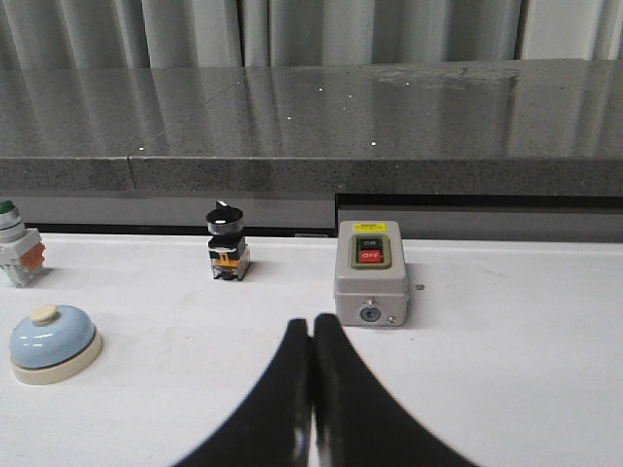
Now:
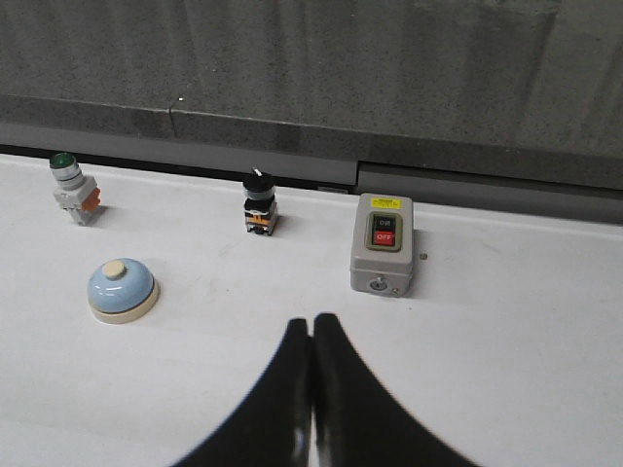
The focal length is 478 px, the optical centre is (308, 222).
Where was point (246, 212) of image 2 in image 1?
[211, 251]
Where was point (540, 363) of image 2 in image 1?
[585, 385]
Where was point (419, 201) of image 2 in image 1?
[408, 238]
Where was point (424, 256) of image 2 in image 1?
[421, 286]
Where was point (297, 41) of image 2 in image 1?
[266, 106]
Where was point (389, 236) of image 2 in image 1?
[377, 254]
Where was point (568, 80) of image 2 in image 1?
[543, 113]
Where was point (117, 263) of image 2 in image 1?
[48, 306]
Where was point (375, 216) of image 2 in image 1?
[358, 238]
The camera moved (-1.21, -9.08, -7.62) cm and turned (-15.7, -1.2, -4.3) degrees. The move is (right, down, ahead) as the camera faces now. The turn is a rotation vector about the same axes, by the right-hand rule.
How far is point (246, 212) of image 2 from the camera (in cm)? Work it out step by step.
In image 1: (211, 251)
Lens distortion: small
With the camera's turn undone = (211, 251) rotated by (15.7, 1.2, 4.3) degrees = (222, 111)
Shift in y = 111 - 212 = -101 px
Pixels from centre = 111 - 222 = -111 px
Depth = (focal length * move down - pixels from centre * move ahead) / shift = (478 * (-9.08) - (-111) * (-7.62)) / (-101) = (-4340.24 - 845.82) / (-101) = -5186.06 / (-101) = 51.3 cm
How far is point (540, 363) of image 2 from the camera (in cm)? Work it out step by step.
In image 1: (585, 385)
Lens distortion: small
With the camera's turn undone = (585, 385) rotated by (15.7, 1.2, 4.3) degrees = (574, 269)
Shift in y = 269 - 363 = -94 px
Pixels from centre = 269 - 222 = 47 px
Depth = (focal length * move down - pixels from centre * move ahead) / shift = (478 * (-9.08) - 47 * (-7.62)) / (-94) = (-4340.24 - (-358.14)) / (-94) = -3982.1 / (-94) = 42.4 cm
